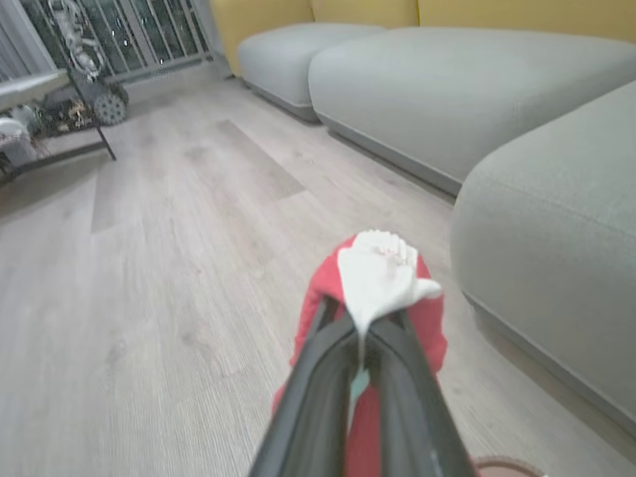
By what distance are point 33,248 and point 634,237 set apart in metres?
1.778

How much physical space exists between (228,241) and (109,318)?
1.204 ft

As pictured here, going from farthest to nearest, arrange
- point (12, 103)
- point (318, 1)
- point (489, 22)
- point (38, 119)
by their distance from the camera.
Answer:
1. point (38, 119)
2. point (318, 1)
3. point (12, 103)
4. point (489, 22)

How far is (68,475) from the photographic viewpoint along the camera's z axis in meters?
0.716

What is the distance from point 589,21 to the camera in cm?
98.8

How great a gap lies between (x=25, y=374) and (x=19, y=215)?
1125mm

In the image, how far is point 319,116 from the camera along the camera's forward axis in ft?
5.634

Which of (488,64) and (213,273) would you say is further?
(213,273)

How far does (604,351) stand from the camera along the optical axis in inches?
16.43

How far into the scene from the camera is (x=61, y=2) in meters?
2.621

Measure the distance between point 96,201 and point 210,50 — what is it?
2328mm

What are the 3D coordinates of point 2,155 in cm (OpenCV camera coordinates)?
(-170.8, -45.3, 222.8)

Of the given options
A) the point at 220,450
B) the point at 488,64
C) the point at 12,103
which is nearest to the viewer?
the point at 220,450

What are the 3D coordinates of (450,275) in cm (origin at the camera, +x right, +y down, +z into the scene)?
(30.6, 8.6, 85.5)

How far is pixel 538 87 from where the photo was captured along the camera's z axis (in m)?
0.749

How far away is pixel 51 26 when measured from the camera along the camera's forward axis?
9.115ft

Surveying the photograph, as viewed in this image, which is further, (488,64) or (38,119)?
(38,119)

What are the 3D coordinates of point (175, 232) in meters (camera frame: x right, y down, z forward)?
(-0.469, -0.022, 1.337)

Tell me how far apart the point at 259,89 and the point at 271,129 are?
2.223 feet

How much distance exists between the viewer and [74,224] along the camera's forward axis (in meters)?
1.591

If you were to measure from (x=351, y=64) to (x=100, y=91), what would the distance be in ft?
7.323

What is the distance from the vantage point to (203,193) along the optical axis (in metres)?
1.553

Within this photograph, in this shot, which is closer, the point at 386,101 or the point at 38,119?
the point at 386,101
